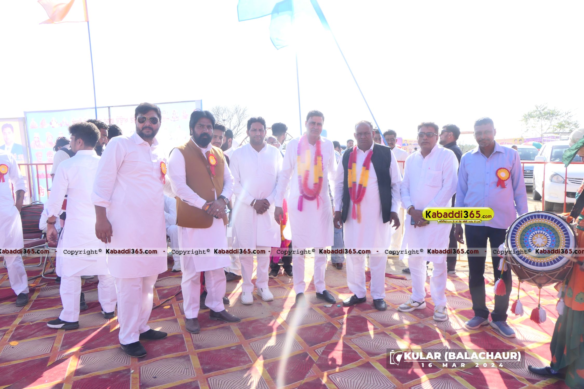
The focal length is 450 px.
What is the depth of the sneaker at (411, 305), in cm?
419.4
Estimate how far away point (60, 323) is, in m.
3.67
